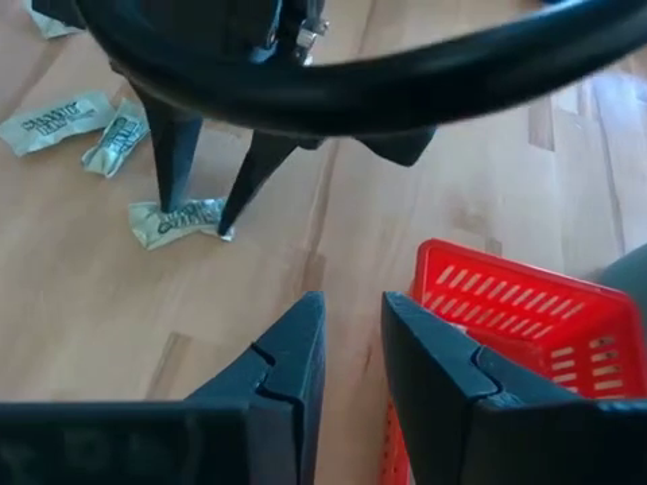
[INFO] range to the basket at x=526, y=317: 0.231 m
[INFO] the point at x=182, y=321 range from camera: 0.217 m
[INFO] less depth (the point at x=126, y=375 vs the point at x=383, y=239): The point at x=126, y=375
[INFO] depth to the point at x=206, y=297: 0.225 m
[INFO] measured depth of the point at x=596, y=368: 0.216 m
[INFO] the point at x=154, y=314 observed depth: 0.215 m
